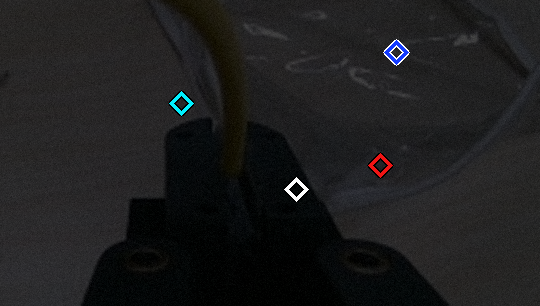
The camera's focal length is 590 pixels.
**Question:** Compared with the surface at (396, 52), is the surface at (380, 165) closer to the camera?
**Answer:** Yes.

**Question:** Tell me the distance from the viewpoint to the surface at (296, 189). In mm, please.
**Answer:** 93 mm.

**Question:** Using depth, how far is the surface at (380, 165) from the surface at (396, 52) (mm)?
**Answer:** 128 mm.

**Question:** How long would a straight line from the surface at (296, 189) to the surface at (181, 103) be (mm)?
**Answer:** 280 mm.

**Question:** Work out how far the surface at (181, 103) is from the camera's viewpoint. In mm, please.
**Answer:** 364 mm.

